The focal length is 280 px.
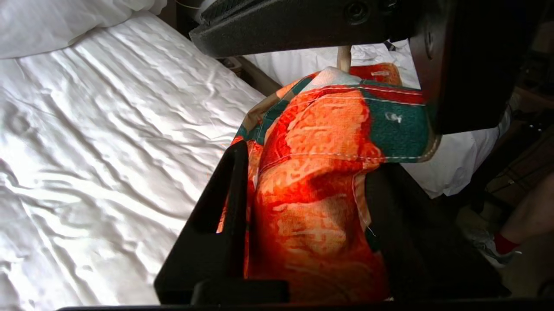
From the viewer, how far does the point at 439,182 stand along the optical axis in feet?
3.41

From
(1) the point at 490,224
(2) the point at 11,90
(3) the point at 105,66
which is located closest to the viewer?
(2) the point at 11,90

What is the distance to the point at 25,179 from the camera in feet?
1.49

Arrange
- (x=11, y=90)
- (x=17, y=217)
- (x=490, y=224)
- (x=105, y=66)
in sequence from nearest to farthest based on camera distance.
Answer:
(x=17, y=217), (x=11, y=90), (x=105, y=66), (x=490, y=224)

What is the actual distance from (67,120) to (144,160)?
7.62 inches

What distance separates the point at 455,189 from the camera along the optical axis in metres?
1.05

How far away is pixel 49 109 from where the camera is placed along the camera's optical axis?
575mm

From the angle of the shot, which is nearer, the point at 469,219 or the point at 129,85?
the point at 129,85

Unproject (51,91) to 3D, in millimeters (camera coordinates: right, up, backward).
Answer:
(-499, 149, -614)

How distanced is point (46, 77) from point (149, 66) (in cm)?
22.9

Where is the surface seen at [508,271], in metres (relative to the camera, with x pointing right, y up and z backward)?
(1.046, -0.511, -1.227)

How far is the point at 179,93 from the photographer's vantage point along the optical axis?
70.0 centimetres

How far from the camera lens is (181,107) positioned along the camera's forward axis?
0.66 metres

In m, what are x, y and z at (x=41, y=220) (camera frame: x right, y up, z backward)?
(-0.351, -0.094, -0.412)

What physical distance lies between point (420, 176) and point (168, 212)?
0.95m

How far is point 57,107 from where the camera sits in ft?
1.91

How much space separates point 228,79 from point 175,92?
0.16 m

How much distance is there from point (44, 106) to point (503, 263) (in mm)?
1735

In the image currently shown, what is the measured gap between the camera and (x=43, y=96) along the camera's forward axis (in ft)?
1.96

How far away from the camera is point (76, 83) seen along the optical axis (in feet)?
2.13

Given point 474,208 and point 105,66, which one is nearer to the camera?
point 105,66

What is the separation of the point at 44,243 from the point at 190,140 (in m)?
0.30

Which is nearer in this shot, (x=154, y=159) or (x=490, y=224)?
(x=154, y=159)
